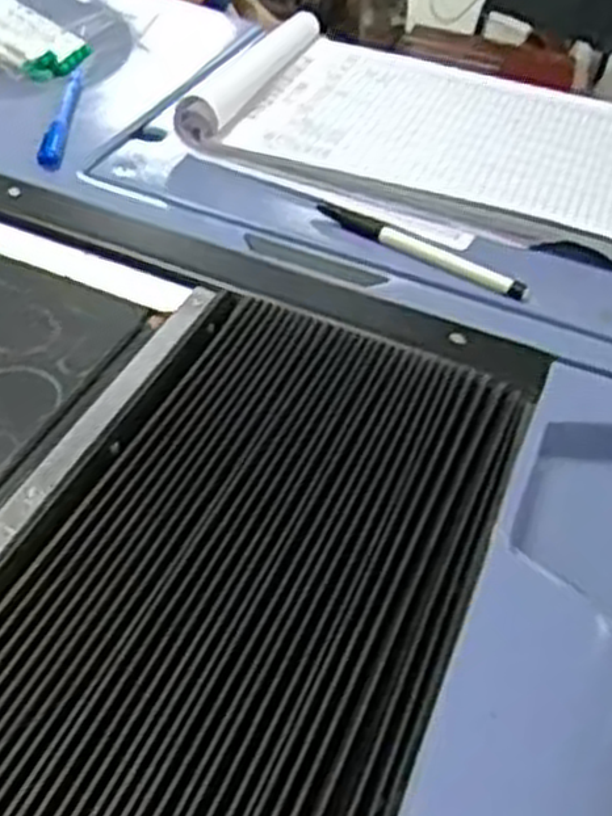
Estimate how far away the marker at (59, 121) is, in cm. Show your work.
Edges: (79, 67), (45, 170)
Physical span across the line of sight ~ 7.3 cm
Apparent span = sqrt((79 - 45)**2 + (170 - 67)**2) = 108 px
Focal length ~ 980 px
Depth = focal length * physical span / apparent span = 980 * 7.3 / 108 = 66.2 cm
